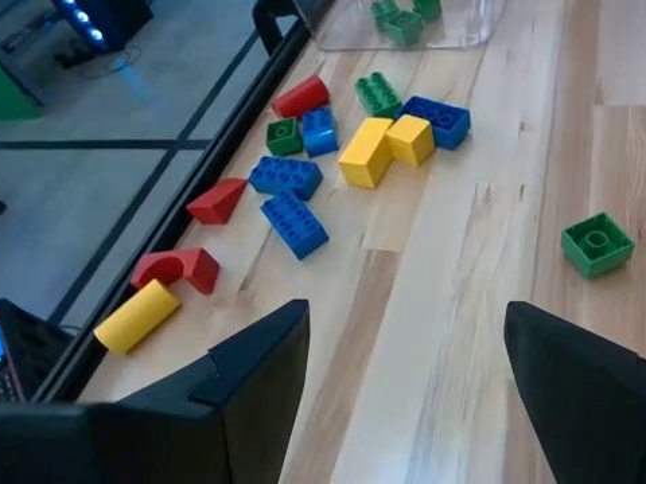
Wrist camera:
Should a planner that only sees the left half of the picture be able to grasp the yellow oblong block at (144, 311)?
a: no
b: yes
b
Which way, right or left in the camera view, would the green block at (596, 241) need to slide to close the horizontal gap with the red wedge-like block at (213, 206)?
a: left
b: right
a
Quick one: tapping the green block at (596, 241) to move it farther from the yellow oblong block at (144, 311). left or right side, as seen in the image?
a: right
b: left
b
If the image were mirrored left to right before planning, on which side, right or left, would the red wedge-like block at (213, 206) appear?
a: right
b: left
a
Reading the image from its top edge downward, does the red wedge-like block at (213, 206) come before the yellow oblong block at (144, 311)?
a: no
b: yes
b
